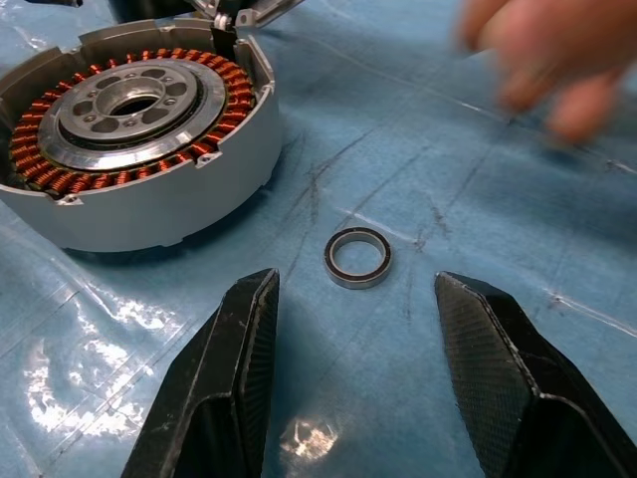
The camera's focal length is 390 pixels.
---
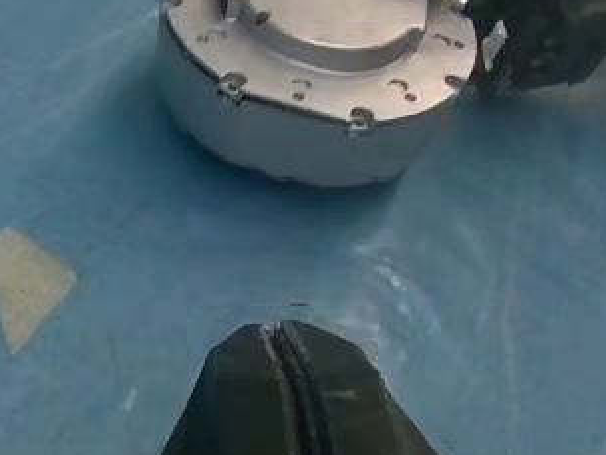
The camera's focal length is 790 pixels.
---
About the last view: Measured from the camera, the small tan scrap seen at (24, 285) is 18 centimetres away.
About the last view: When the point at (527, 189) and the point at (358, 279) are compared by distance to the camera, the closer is the point at (358, 279).
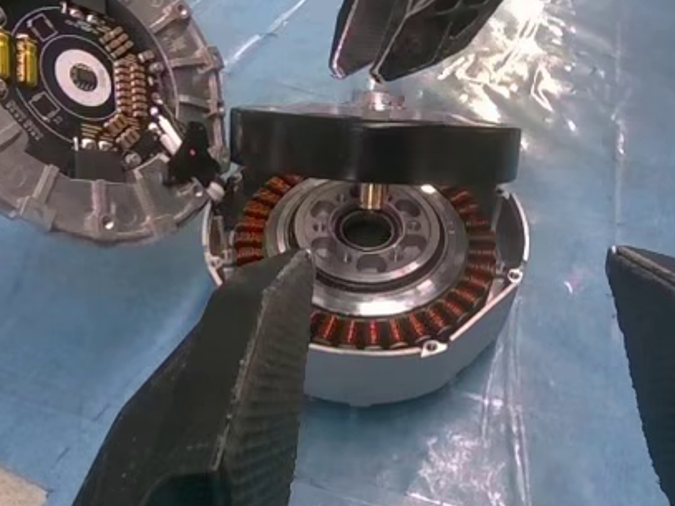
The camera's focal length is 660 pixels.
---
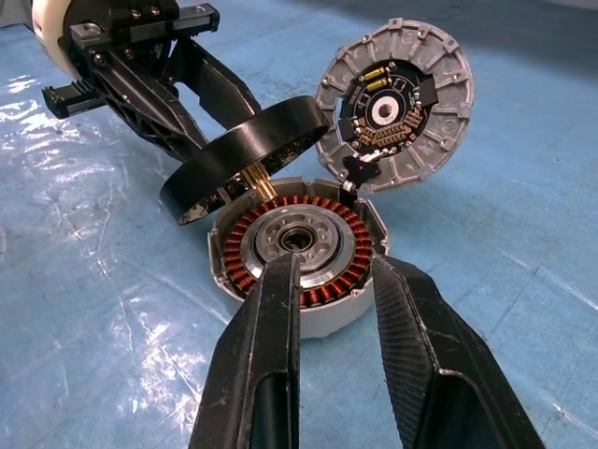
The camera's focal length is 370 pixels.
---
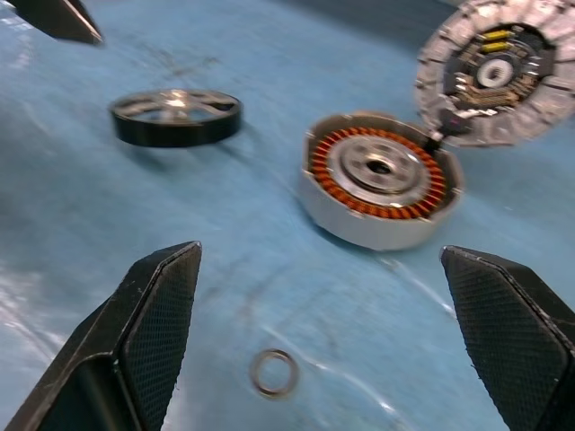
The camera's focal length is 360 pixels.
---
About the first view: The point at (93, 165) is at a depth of 11 centimetres.
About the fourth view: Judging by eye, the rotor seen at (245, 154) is 13 centimetres from the camera.
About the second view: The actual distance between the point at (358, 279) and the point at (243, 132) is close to 5 centimetres.
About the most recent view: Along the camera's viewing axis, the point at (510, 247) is 21 centimetres out.
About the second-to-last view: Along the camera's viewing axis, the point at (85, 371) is 18 centimetres out.
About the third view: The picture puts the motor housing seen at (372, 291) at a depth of 17 centimetres.
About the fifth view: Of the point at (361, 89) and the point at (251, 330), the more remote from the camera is the point at (361, 89).
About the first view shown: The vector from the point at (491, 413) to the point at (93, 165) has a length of 12 centimetres.
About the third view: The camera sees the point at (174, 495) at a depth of 6 centimetres.
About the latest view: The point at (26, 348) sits 15 centimetres from the camera.
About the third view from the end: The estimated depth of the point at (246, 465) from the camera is 7 centimetres.
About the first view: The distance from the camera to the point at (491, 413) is 7 centimetres.
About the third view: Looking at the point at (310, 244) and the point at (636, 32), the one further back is the point at (636, 32).
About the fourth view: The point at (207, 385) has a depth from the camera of 6 centimetres.
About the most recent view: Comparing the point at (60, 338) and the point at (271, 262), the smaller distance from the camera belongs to the point at (60, 338).
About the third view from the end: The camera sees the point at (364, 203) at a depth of 19 centimetres.
